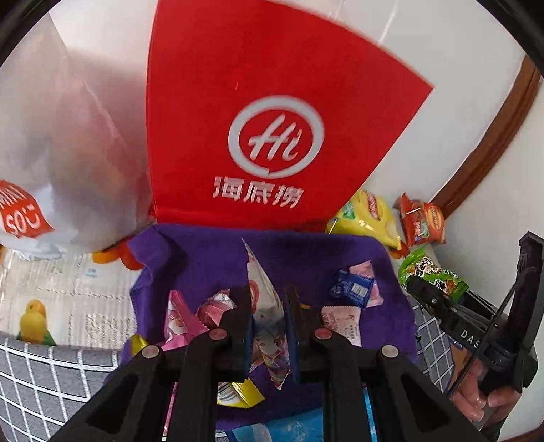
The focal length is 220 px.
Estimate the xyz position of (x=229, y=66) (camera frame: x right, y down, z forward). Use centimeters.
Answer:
(-2.9, -10.9, 12.4)

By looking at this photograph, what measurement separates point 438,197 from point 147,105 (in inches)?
27.79

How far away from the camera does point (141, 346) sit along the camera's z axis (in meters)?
0.132

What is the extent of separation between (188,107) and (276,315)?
15.5cm

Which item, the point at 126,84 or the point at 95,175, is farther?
the point at 126,84

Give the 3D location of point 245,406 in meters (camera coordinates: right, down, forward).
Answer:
(-0.018, 0.126, 0.110)

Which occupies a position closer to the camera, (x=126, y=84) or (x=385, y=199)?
(x=126, y=84)

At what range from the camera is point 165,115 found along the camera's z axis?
0.143 meters

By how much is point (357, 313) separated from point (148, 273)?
9.85 inches

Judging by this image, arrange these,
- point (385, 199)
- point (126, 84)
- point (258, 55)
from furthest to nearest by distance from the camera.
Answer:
point (385, 199) → point (126, 84) → point (258, 55)

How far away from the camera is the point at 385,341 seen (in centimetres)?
24.7

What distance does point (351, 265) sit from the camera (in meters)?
0.306

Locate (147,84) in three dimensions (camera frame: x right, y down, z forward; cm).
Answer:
(-9.1, -10.3, 11.9)

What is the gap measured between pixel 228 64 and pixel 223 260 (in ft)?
0.693

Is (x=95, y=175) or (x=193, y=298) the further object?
(x=193, y=298)

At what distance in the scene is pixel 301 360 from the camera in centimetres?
6.1

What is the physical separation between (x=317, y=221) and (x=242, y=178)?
0.386ft

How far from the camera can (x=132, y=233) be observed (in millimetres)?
237

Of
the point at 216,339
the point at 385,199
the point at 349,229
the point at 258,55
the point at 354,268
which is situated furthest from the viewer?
the point at 385,199

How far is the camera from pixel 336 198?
0.252 m

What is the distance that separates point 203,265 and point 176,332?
0.132 meters

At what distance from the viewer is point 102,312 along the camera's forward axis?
0.563ft

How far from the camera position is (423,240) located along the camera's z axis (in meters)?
0.431
